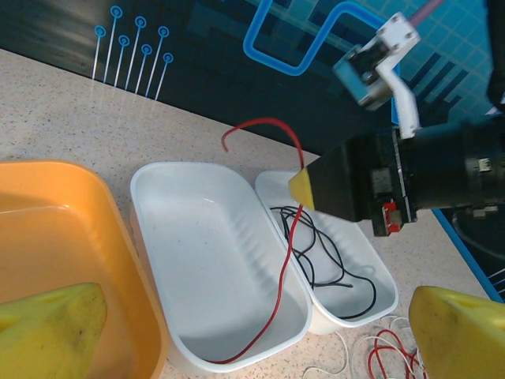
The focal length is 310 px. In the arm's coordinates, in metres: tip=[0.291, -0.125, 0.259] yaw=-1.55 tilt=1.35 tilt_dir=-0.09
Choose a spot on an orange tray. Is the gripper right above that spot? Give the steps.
Orange tray: pixel (64, 234)
Spot straight below the gripper: below the image
Offset right in the image ~ -0.109 m
Offset up in the image ~ 0.163 m
Image right, in the arm's axes = (cos(yaw), sin(yaw)) = (cos(-1.55), sin(-1.55)) = (0.021, -1.000)
Image up, in the arm's axes = (-sin(yaw), cos(yaw)) = (1.000, 0.021)
Move = offset right * image right + offset up * image up = -0.109 * (0.021, -1.000) + 0.163 * (1.000, 0.021) = (0.161, 0.112) m
New position = tip + move = (0.291, -0.125) + (0.161, 0.112) = (0.452, -0.013) m
Length of the move = sqrt(0.161**2 + 0.112**2) = 0.196 m
Lined up (within 0.02 m)? 0.196 >= 0.02, so no
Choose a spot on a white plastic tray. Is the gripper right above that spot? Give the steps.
White plastic tray: pixel (215, 248)
Spot straight below the gripper: below the image
Offset right in the image ~ 0.060 m
Offset up in the image ~ 0.208 m
Image right, in the arm's axes = (cos(yaw), sin(yaw)) = (cos(-1.55), sin(-1.55)) = (0.021, -1.000)
Image up, in the arm's axes = (-sin(yaw), cos(yaw)) = (1.000, 0.021)
Move = offset right * image right + offset up * image up = 0.060 * (0.021, -1.000) + 0.208 * (1.000, 0.021) = (0.209, -0.056) m
New position = tip + move = (0.291, -0.125) + (0.209, -0.056) = (0.500, -0.181) m
Length of the move = sqrt(0.209**2 + (-0.056)**2) = 0.216 m
Lined up (within 0.02 m)? 0.216 >= 0.02, so no
